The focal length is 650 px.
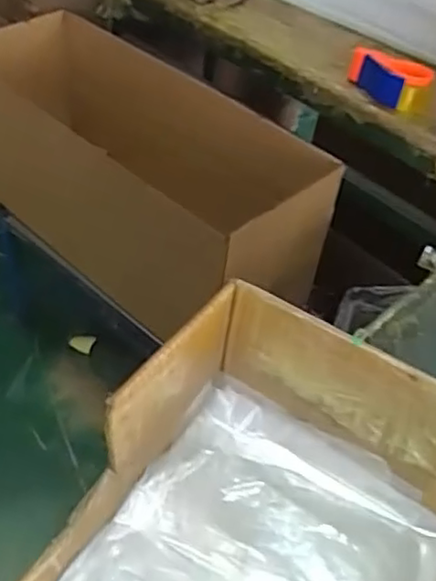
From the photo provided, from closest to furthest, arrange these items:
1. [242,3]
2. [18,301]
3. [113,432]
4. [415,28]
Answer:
[113,432]
[415,28]
[242,3]
[18,301]

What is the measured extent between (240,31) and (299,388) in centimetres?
91.2

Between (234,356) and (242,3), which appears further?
(242,3)

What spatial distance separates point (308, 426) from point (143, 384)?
222 mm

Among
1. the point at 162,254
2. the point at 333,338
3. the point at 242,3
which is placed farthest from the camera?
the point at 242,3

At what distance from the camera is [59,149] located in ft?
3.846

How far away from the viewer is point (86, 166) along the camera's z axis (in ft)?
3.749

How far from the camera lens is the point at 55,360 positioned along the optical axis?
170.7 centimetres

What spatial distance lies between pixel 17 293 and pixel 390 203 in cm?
109.6

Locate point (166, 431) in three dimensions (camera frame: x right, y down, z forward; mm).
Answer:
(-53, 145, 686)

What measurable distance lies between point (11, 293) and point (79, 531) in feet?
4.492

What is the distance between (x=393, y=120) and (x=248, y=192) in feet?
1.086

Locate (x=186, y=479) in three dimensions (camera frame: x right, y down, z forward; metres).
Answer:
(-0.033, 0.195, 0.685)

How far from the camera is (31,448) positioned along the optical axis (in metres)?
1.560

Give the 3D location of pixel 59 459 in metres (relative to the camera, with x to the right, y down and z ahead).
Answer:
(-0.371, 0.396, 1.549)

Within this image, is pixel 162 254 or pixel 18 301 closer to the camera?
pixel 162 254

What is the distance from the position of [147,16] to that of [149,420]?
44.16 inches

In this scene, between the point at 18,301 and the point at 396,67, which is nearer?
the point at 396,67

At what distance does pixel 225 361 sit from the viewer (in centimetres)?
70.8

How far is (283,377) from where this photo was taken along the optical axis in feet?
2.206

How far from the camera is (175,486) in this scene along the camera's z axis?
26.79 inches

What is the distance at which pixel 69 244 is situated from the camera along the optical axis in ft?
4.315

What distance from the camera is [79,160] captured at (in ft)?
3.744
